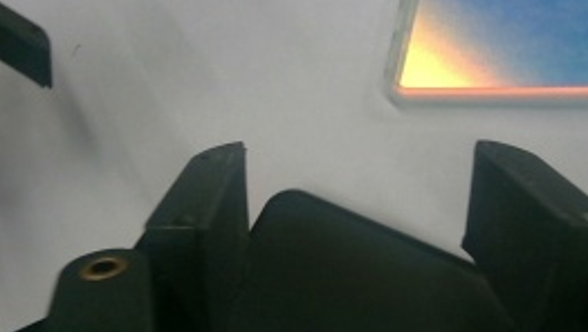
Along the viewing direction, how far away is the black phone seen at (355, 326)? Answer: about 15.5 cm
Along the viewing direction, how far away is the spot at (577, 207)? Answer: about 7.4 cm
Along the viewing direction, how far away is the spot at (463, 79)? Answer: about 18.9 cm
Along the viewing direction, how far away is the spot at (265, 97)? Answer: about 22.9 cm
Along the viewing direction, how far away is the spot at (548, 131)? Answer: about 16.7 cm
